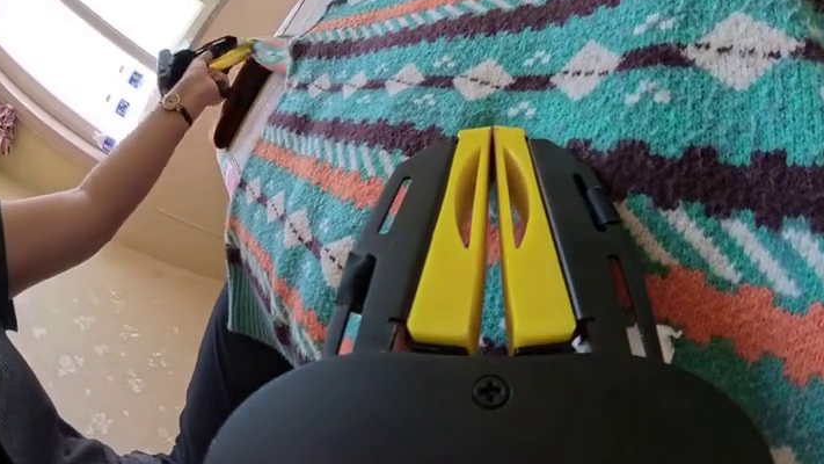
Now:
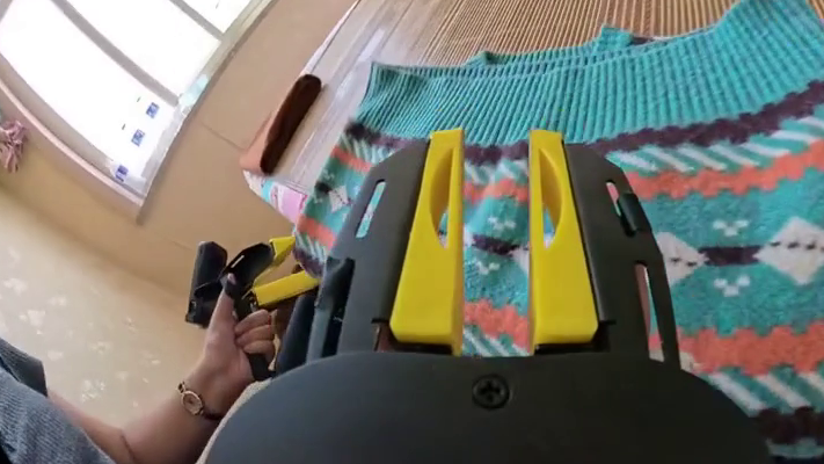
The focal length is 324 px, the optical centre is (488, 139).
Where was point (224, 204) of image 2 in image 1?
[209, 170]
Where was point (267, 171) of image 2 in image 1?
[225, 143]
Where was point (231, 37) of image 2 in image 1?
out of view
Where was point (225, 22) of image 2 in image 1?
out of view
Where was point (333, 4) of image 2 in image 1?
out of view
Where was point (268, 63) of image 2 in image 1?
[251, 23]
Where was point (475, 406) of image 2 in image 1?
on the gripper
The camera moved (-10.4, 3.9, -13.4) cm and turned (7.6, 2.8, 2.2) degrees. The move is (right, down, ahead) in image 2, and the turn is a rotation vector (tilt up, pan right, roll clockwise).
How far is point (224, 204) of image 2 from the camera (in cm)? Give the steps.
Match in image 1: (209, 170)
Lens distortion: too large to triangulate
Estimated depth ~ 124.1 cm
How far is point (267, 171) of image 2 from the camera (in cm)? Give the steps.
Match in image 1: (225, 143)
Lens distortion: too large to triangulate
Estimated depth ~ 77.4 cm
